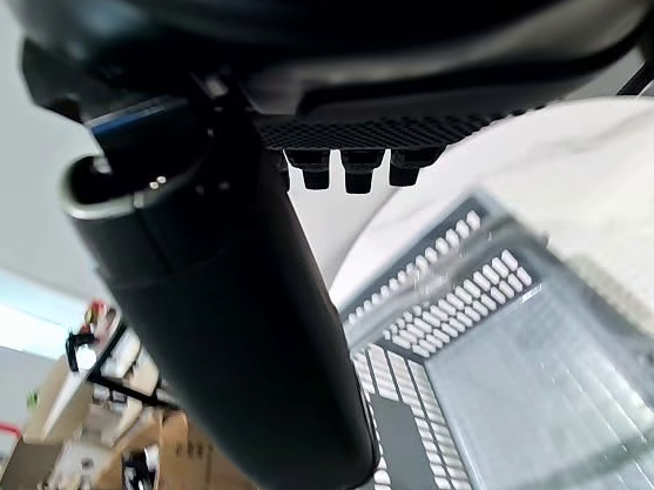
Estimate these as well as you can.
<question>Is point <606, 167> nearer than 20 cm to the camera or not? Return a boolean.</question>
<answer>false</answer>
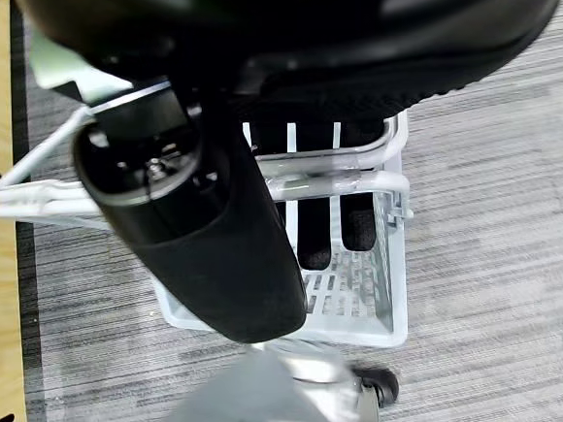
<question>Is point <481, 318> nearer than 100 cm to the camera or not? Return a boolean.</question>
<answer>true</answer>
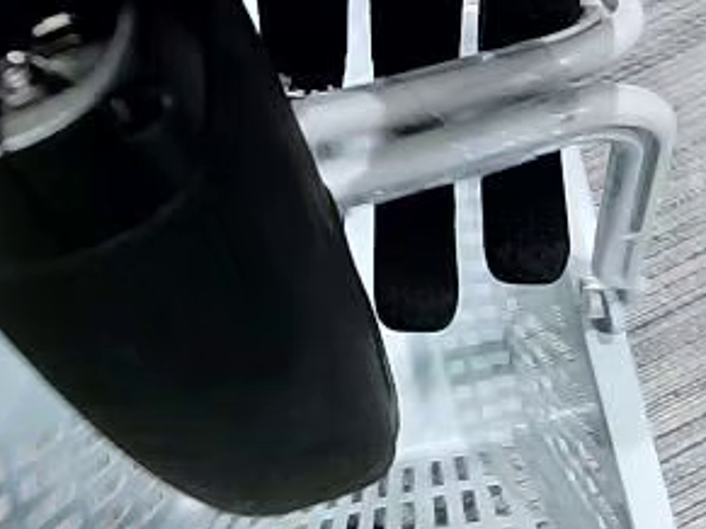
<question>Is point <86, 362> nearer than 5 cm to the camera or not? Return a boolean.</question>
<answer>false</answer>
